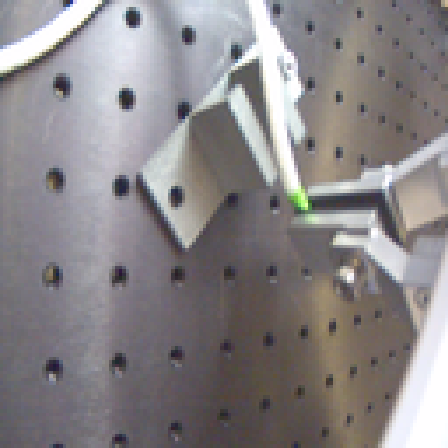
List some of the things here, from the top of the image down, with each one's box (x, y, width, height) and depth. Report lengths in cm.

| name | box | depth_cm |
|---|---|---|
| white cable | [0, 0, 105, 77] | 10.4 |
| white cable | [248, 0, 60, 210] | 13.1 |
| silver metal bracket | [140, 49, 164, 199] | 13.7 |

